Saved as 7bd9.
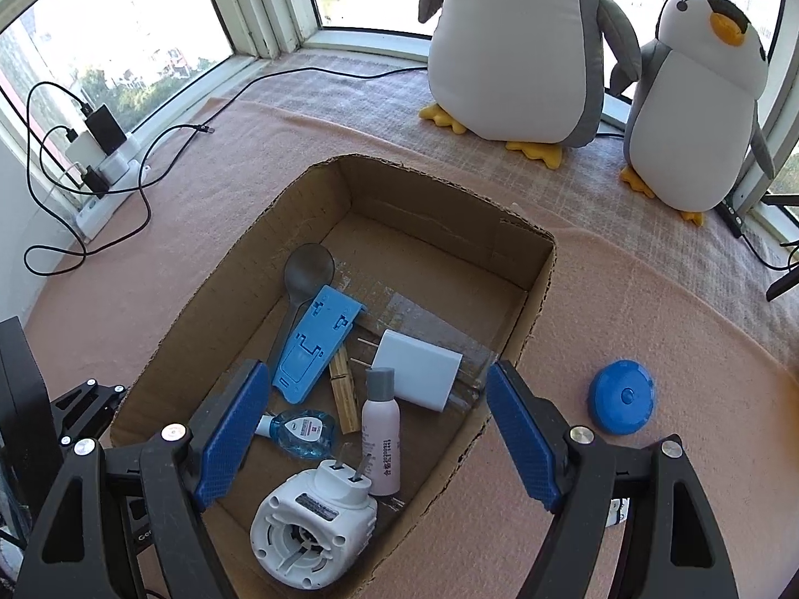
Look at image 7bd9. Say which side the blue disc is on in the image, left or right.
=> Right.
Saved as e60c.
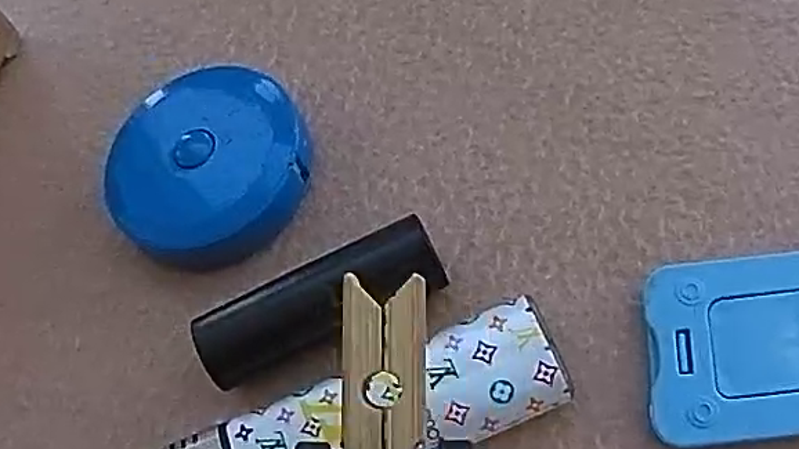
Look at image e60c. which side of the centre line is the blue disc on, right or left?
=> Left.
